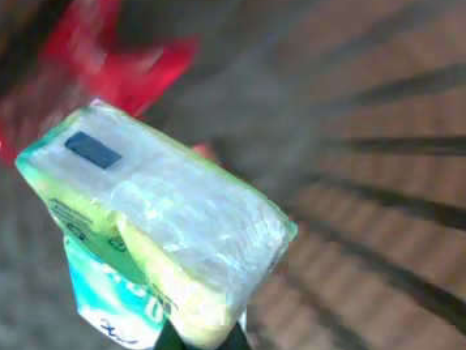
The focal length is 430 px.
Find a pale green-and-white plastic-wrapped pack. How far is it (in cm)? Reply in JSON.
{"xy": [159, 231], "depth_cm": 7.9}
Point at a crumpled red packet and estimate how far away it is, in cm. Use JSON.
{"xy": [80, 60], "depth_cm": 26.1}
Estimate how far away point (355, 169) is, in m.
0.27
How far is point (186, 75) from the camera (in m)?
0.33
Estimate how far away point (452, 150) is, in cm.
20.0
